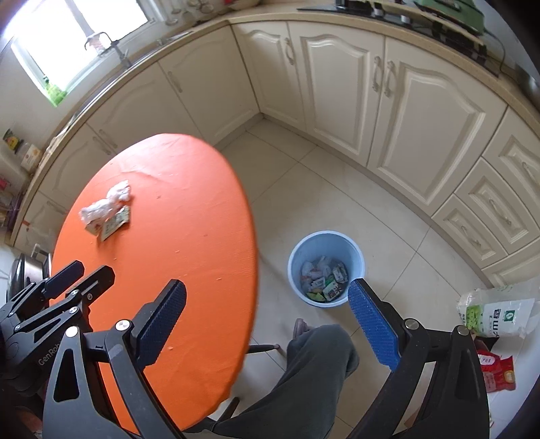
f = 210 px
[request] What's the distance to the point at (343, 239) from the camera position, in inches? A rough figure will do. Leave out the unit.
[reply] 25
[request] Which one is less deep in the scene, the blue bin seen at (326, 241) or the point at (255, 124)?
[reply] blue bin seen at (326, 241)
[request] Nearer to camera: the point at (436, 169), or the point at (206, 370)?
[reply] point at (206, 370)
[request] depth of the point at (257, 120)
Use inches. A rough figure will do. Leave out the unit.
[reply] 51
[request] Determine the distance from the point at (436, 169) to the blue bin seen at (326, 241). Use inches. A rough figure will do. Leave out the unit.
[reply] 20
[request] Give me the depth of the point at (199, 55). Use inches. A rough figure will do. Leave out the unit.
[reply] 29
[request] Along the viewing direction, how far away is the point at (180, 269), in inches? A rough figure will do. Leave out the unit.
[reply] 9
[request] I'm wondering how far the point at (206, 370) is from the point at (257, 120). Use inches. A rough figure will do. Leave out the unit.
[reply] 56
